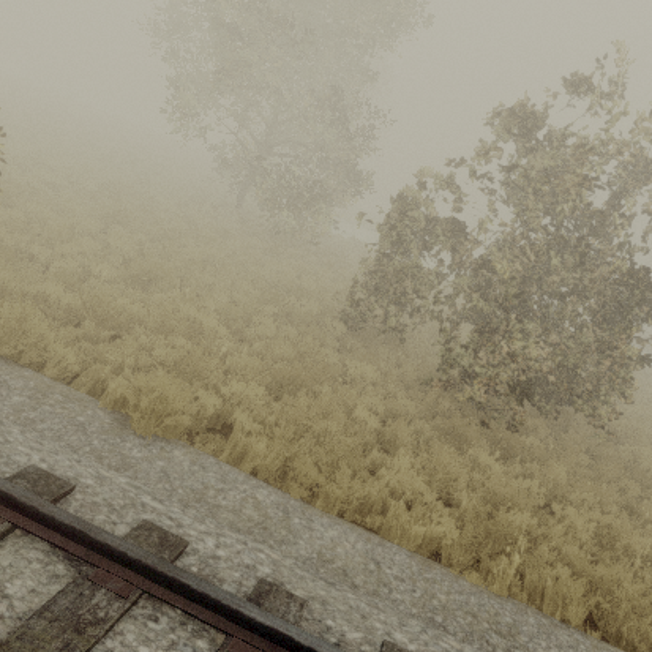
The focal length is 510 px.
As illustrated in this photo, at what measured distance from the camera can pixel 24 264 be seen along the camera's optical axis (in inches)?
384

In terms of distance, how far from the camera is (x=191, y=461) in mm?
5446

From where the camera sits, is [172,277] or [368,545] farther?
[172,277]

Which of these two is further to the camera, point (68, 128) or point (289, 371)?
point (68, 128)

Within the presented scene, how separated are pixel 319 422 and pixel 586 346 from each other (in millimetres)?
6043

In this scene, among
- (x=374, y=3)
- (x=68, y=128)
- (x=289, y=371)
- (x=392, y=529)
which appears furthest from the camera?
(x=68, y=128)

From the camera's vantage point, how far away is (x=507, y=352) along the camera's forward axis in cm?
936

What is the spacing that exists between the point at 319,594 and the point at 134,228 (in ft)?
40.7

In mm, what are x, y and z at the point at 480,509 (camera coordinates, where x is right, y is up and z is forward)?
(2151, -2517, 6779)

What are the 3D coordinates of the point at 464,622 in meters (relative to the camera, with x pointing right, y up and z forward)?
(1.27, -2.67, 4.47)

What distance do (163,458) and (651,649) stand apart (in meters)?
5.75

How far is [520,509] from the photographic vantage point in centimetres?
691

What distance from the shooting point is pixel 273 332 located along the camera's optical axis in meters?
10.4

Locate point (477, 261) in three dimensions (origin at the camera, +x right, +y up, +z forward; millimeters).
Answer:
(3299, 1393, 10544)

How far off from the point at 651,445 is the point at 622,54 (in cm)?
899

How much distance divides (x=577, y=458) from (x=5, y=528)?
8704 millimetres

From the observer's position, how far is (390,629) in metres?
3.98

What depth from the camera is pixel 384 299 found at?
11.9 meters

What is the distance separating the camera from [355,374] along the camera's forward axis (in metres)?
9.92

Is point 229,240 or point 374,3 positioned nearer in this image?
point 229,240

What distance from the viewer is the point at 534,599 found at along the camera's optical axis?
18.6 ft

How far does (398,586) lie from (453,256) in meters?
8.32

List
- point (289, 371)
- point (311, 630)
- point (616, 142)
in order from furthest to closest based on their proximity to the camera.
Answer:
point (616, 142) > point (289, 371) > point (311, 630)
